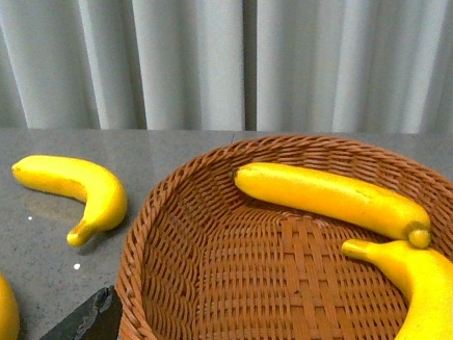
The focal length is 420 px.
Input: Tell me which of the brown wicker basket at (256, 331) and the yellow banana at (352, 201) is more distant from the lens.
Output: yellow banana
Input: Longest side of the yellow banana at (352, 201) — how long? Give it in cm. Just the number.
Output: 17.6
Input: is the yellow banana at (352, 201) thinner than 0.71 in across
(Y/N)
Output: N
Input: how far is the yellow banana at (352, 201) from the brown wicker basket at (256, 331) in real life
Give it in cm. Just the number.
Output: 14.7
